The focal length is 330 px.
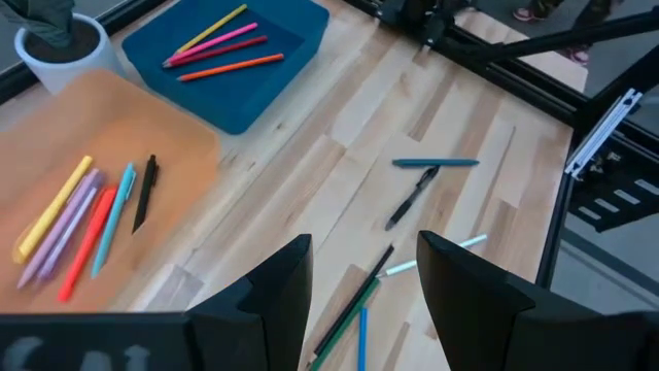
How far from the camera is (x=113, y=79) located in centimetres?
41.0

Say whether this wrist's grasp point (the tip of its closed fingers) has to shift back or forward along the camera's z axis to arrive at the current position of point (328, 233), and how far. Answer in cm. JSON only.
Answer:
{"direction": "forward", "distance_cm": 32.5}

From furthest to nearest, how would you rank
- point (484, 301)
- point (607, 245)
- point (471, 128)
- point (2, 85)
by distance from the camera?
1. point (607, 245)
2. point (471, 128)
3. point (2, 85)
4. point (484, 301)

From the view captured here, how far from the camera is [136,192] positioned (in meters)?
0.412

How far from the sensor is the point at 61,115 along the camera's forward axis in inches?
15.43

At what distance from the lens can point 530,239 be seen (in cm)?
48.7

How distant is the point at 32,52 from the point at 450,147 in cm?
57.4

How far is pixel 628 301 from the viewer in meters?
1.459

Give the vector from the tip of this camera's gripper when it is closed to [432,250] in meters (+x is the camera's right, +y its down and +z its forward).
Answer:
(0.017, -0.002, -0.019)

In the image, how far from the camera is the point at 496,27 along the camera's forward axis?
0.708 m

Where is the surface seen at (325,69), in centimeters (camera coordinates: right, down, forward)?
(-1.2, -20.2, 56.4)

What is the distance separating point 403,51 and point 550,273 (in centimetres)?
44.4

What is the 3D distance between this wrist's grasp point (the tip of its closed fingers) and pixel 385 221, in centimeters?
35.5

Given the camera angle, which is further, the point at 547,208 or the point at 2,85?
the point at 547,208

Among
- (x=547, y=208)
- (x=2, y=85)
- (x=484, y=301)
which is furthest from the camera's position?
(x=547, y=208)

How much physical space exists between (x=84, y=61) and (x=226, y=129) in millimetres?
179

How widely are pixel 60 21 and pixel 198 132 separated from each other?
0.185 metres

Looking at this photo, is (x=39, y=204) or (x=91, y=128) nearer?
(x=39, y=204)

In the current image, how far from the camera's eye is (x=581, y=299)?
55.88 inches

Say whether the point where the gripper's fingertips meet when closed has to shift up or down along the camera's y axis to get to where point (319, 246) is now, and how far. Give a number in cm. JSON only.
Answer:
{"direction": "down", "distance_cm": 5.4}

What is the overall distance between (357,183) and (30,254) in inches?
15.37

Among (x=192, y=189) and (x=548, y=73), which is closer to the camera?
(x=192, y=189)

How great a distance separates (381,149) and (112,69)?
38.5cm

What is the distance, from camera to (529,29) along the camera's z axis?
214.5cm

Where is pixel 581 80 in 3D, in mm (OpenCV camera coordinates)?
(510, -222, 677)

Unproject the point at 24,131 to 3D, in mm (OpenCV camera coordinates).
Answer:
(-341, -63, 364)

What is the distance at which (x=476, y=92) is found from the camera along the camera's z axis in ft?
1.992
